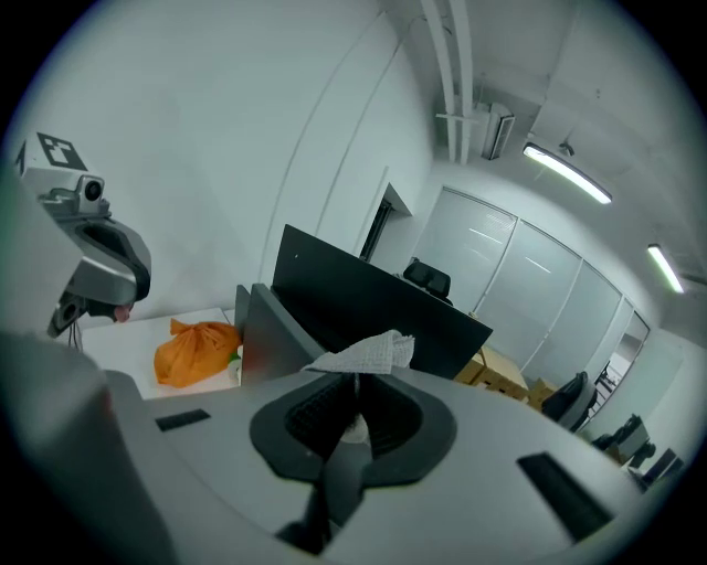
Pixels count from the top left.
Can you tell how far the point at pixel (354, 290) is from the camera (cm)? 41 cm
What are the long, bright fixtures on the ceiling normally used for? Lighting the room
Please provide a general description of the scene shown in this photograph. The photograph shows an indoor office or laboratory space with white walls, seen through a wide-angle lens from a robotic gripper that is holding a piece of light-coloured fabric. Another gripper is visible on the left above a white surface with an orange bag, and a dark panel stands near the centre. In the background there are office chairs, cardboard boxes, frosted glass panels and ceiling lights.
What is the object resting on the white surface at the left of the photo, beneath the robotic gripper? It is an orange plastic bag that has been gathered or tied at the top.
